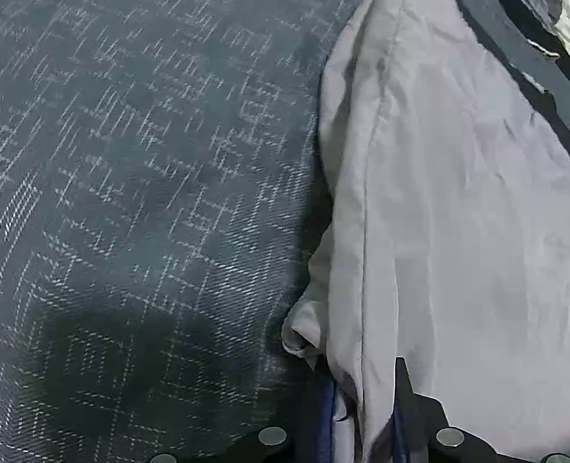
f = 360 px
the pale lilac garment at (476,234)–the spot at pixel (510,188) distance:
56 millimetres
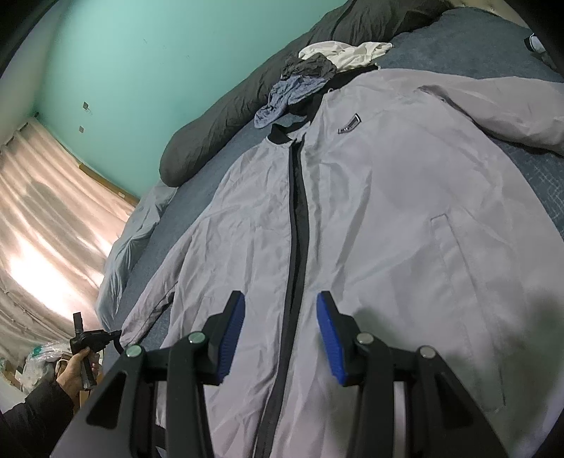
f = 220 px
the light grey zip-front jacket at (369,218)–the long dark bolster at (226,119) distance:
911 millimetres
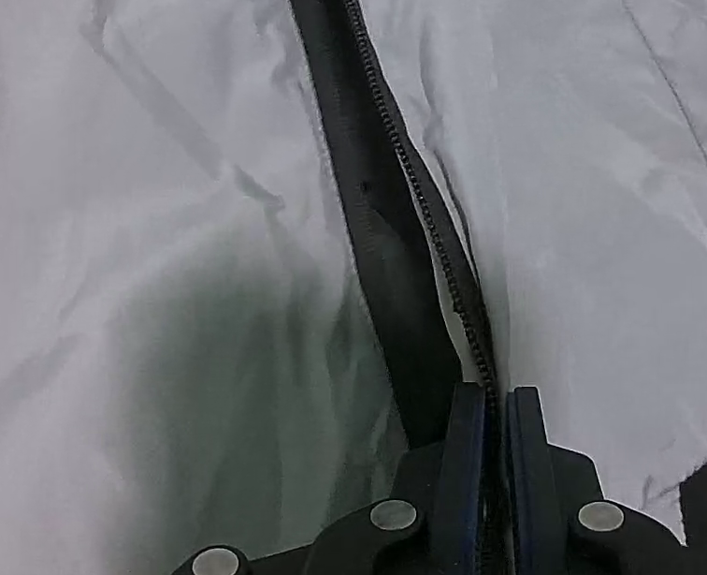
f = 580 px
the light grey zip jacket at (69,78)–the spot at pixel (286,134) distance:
67 millimetres
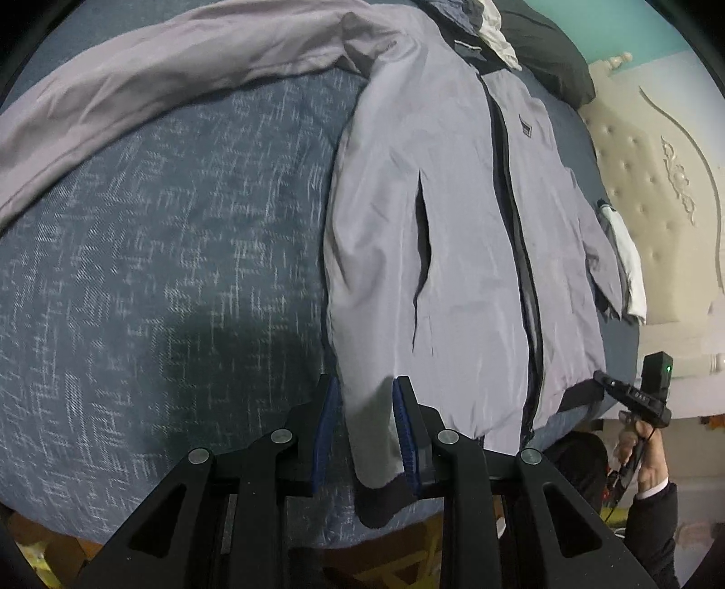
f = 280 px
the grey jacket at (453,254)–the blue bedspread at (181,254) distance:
189 millimetres
